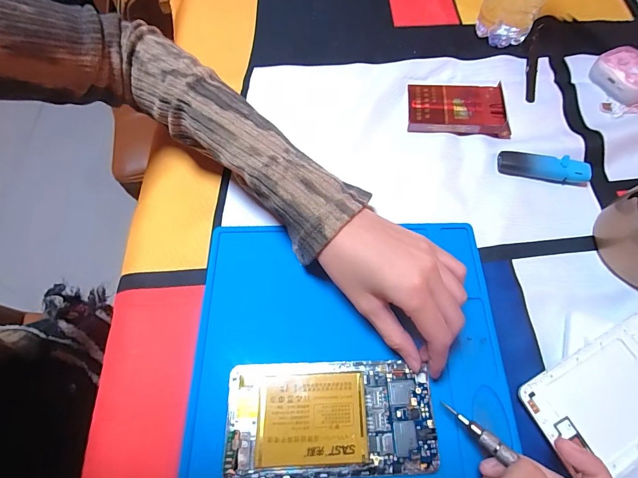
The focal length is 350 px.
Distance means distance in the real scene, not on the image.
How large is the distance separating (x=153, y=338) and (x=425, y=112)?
32.2 centimetres

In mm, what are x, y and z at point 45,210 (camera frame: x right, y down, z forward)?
(-882, -95, 1196)

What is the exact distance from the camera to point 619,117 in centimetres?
35.9

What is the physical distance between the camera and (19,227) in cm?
121.6

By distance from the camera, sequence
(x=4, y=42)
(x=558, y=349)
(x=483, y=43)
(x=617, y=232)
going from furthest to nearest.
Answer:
(x=483, y=43) → (x=617, y=232) → (x=558, y=349) → (x=4, y=42)

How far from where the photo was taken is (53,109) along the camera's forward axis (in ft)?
3.682

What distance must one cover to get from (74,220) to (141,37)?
1.160 meters

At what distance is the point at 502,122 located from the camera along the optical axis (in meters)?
0.339

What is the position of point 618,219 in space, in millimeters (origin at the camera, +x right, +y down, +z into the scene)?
(258, -17, 288)

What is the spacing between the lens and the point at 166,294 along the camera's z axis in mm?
295

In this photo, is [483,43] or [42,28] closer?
[42,28]

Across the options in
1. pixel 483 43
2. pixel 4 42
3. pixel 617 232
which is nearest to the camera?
pixel 4 42

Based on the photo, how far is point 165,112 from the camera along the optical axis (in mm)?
291

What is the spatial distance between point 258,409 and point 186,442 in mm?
55

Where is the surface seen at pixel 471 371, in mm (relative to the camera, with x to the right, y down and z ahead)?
(115, 98, 260)

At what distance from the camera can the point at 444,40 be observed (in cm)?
41.5

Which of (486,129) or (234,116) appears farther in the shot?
(486,129)

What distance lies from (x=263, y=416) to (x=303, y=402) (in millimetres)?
29

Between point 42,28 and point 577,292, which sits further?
point 577,292

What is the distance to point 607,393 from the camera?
0.240 m

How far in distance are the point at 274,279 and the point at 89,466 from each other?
17.1 centimetres

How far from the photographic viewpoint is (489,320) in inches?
10.83

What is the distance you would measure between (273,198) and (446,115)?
0.211m
